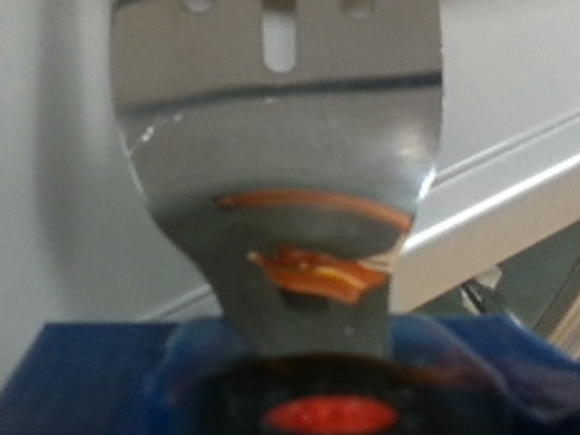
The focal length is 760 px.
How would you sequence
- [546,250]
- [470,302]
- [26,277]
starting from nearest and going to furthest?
[26,277]
[546,250]
[470,302]

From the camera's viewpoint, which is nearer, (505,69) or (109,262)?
(109,262)

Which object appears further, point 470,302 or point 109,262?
point 470,302

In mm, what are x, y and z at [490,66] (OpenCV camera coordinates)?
(44, -33, 169)

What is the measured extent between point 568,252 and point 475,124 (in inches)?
3.16

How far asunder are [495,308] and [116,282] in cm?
17.1

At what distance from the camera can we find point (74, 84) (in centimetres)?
14.7

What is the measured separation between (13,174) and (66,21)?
1.42 inches

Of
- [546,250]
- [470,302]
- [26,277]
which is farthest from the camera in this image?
[470,302]

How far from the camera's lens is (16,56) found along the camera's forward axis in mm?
148

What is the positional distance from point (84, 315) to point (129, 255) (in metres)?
0.013

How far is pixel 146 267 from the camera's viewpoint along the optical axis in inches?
5.21

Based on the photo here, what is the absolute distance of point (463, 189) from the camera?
0.155 metres

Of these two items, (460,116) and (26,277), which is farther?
(460,116)

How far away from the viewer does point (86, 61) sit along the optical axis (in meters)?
0.150

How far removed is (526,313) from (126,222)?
0.534ft

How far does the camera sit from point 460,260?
0.532 feet

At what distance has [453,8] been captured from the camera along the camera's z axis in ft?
0.576

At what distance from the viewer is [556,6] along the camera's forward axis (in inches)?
7.20

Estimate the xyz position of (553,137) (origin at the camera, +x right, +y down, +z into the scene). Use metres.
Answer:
(0.056, -0.017, 0.166)

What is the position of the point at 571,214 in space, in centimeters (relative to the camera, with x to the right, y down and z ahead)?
(6.6, -0.1, 18.1)

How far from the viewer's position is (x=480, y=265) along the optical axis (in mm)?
170

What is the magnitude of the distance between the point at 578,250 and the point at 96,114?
0.468 feet
